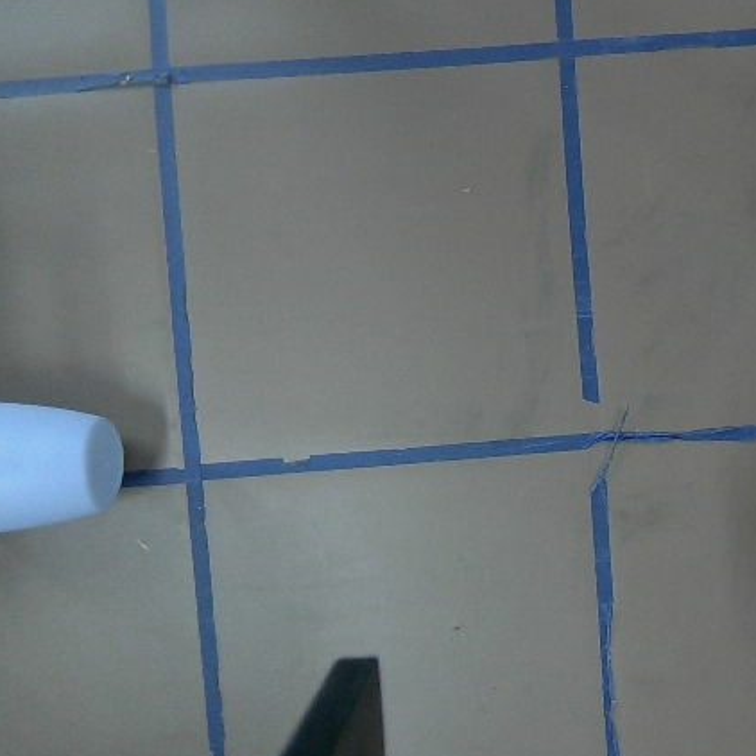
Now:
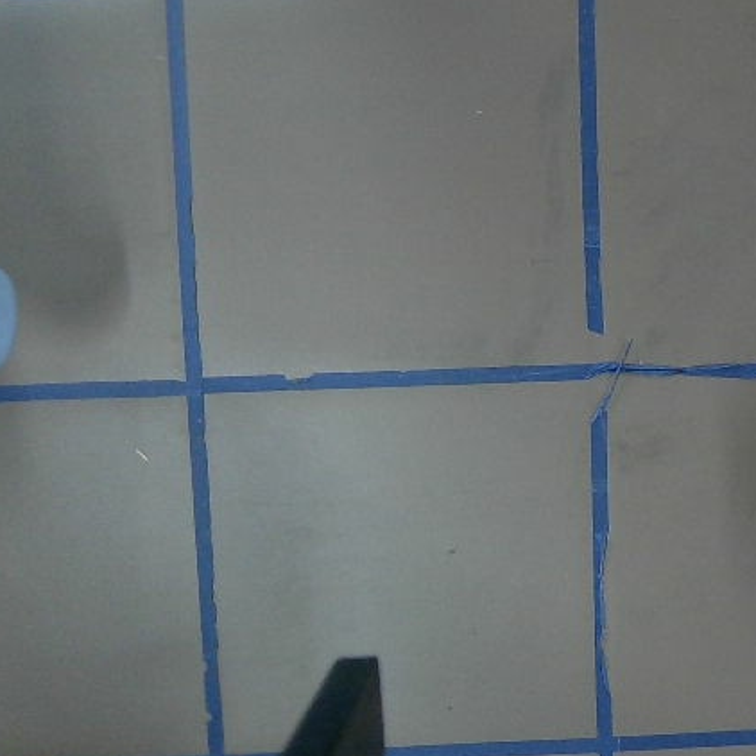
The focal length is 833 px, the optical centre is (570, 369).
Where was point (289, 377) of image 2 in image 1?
[287, 460]
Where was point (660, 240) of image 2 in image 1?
[651, 308]
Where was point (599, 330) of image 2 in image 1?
[595, 399]
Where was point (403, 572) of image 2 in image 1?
[409, 651]
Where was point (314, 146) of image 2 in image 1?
[305, 230]
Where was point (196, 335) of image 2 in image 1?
[193, 423]
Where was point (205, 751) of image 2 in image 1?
out of view
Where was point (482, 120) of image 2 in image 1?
[470, 198]
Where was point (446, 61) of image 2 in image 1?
[433, 142]
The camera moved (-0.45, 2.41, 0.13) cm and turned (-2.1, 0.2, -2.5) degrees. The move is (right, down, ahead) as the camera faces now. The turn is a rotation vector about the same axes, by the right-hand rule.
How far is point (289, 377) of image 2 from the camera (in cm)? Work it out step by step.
In image 1: (287, 460)
Lens distortion: small
Corrected for the turn = (287, 460) rotated by (2.1, -0.2, 2.5) degrees = (282, 417)
Shift in y = 417 - 377 = 40 px
Pixels from centre = 417 - 369 = 48 px
Depth = (focal length * move down - pixels from centre * move ahead) / shift = (833 * 2.41 - 48 * 0.13) / 40 = (2007.53 - 6.24) / 40 = 2001.29 / 40 = 50.0 cm
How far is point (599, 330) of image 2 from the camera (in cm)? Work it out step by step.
In image 1: (595, 399)
Lens distortion: small
Corrected for the turn = (595, 399) rotated by (2.1, -0.2, 2.5) degrees = (591, 369)
Shift in y = 369 - 330 = 39 px
Pixels from centre = 369 - 369 = 0 px
Depth = (focal length * move down - pixels from centre * move ahead) / shift = (833 * 2.41 - 0 * 0.13) / 39 = (2007.53 - 0) / 39 = 2007.53 / 39 = 51.5 cm
